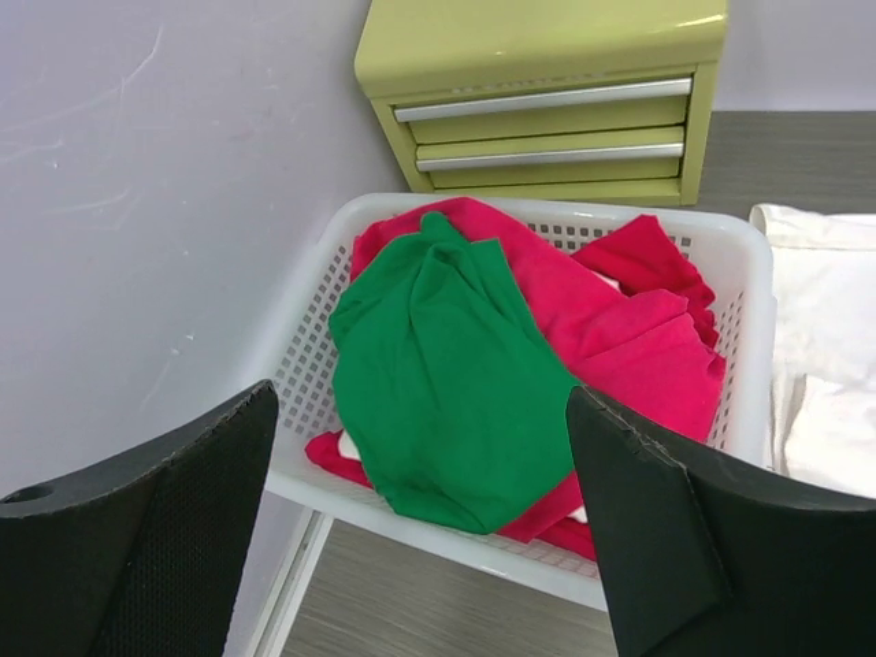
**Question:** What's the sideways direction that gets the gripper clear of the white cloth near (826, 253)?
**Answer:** left

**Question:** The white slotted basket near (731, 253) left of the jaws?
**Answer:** no

